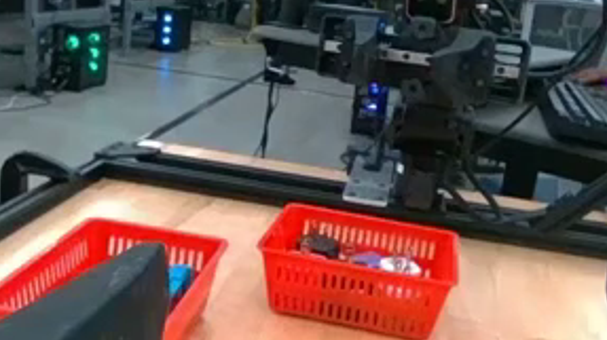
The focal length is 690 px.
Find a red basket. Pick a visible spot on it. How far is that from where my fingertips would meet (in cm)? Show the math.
Where the fingertips would meet: at (386, 264), depth ≈ 11.0 cm
Red basket: at (333, 292), depth ≈ 52.3 cm
Ahead = object depth − fingertip depth = 52.3 − 11.0 = 41.3 cm
Right of the fingertips ≈ -0.2 cm
Down from the fingertips ≈ 9.4 cm
Total distance = √(ahead² + right² + down²) = √(41.3² + (-0.2)² + 9.4²) = 42.4 cm
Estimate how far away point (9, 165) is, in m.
0.724
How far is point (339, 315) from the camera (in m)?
0.529
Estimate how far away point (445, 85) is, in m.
0.537
